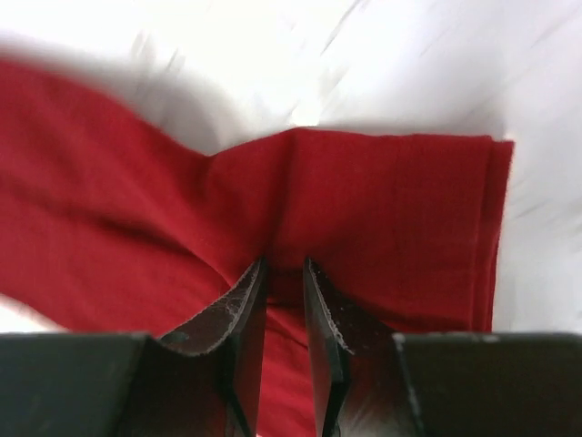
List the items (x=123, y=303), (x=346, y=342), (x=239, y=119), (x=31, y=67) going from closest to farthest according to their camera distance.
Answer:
(x=346, y=342), (x=239, y=119), (x=31, y=67), (x=123, y=303)

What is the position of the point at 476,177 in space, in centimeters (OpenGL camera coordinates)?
(5.8, 1.3, -10.9)

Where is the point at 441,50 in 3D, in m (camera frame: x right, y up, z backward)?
(0.046, 0.051, -0.107)

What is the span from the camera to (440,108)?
11.2 centimetres

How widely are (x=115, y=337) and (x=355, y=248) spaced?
105 millimetres

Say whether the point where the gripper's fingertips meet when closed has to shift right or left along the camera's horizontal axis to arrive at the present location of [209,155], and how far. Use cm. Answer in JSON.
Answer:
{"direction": "left", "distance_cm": 3.3}

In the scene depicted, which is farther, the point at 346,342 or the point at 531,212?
the point at 531,212

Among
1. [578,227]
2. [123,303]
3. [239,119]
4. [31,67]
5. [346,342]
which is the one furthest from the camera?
[123,303]

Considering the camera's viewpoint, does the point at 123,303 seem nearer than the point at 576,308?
No

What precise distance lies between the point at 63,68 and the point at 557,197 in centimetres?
21.6

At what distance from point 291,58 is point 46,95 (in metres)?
0.121

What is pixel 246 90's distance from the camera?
13.8 cm

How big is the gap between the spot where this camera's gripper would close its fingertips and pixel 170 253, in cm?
5.7

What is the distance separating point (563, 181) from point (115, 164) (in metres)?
0.170

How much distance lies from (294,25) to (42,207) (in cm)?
16.6

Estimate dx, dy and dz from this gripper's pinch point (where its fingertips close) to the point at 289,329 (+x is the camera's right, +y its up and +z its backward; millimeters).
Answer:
(2, -27, -4)

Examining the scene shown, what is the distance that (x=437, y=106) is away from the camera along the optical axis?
0.368 feet

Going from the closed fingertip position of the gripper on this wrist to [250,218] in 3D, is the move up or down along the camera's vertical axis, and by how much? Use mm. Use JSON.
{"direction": "up", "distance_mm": 21}

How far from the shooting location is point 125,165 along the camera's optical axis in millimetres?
156

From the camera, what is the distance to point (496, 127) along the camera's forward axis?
10.7cm

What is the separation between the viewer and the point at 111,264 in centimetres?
18.5

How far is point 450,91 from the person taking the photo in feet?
0.359

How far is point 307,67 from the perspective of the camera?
125 millimetres

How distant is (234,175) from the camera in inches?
5.51

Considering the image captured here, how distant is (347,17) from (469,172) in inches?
2.48

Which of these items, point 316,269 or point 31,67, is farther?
point 31,67

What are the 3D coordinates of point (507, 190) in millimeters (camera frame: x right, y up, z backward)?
(69, 9, -111)
